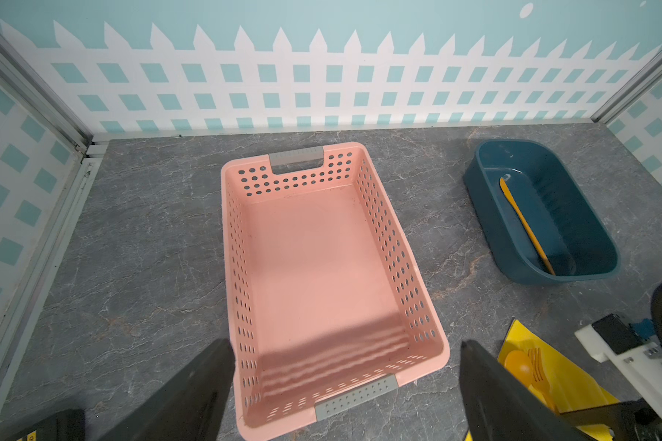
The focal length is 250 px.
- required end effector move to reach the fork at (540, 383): 256 millimetres to the right, 241 millimetres down, 130 millimetres forward
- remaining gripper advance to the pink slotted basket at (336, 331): 166 millimetres
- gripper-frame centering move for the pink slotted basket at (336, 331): 9 millimetres to the left, 189 millimetres down
